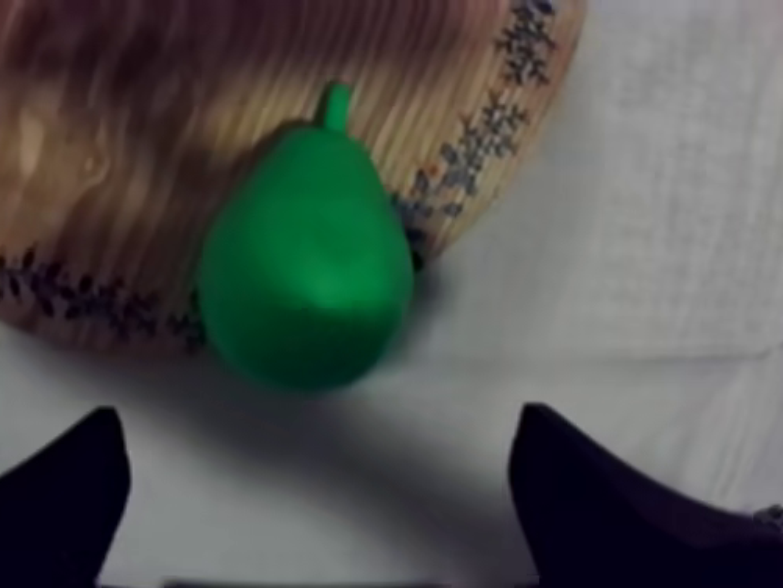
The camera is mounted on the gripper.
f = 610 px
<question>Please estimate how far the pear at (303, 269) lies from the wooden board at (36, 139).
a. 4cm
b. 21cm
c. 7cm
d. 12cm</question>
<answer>d. 12cm</answer>
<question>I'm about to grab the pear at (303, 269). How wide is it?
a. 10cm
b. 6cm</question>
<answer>b. 6cm</answer>
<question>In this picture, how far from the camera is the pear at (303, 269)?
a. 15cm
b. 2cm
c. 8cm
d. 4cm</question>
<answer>a. 15cm</answer>
